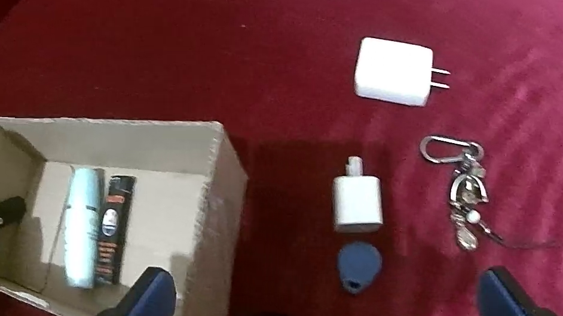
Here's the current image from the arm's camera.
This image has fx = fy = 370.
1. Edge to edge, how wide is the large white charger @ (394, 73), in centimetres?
That'd be about 5.5 cm.
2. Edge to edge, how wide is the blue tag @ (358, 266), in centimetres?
That'd be about 2.8 cm.
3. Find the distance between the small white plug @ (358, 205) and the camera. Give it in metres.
It's roughly 0.216 m from the lens.
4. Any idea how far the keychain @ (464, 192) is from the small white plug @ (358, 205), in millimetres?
Estimated: 78 mm.
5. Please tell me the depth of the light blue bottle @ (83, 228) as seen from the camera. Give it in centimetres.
Around 20.8 cm.
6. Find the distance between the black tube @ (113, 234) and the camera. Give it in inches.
Somewhere near 8.5 in.
